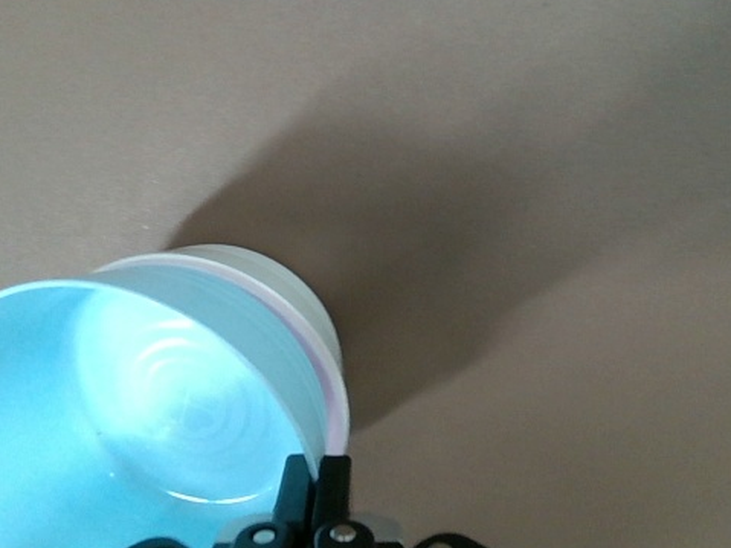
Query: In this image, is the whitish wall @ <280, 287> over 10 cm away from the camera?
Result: Yes
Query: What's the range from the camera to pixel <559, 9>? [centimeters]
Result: Approx. 19 cm
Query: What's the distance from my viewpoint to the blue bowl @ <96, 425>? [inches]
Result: Approx. 8 in
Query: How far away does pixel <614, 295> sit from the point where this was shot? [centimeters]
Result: Approx. 22 cm
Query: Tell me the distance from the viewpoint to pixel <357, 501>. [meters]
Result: Approx. 0.27 m
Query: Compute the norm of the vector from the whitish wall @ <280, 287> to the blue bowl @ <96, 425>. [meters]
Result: Approx. 0.08 m
